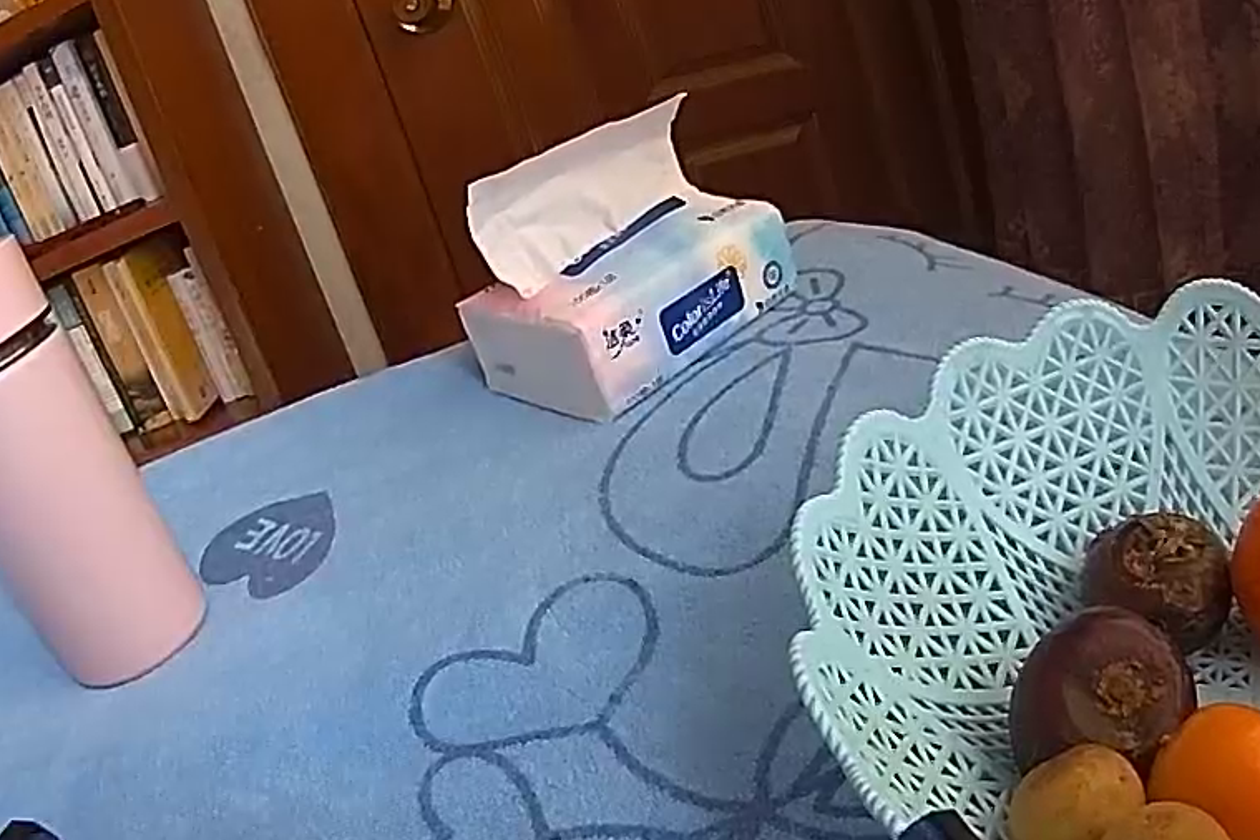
Looking at this photo, what's the depth of the bookshelf at <219, 206>?
Answer:
About 104.6 centimetres.
What's the tissue pack at <671, 274>'s width?
Answer:
Something like 14.4 centimetres.
Tell me which of the tissue pack at <671, 274> and the mint lattice basket sits nearer to the lens.
Answer:
The mint lattice basket is nearer.
How much distance lies between the tissue pack at <671, 274> and the bookshelf at <219, 206>, point to point?
Answer:
~77.7 centimetres
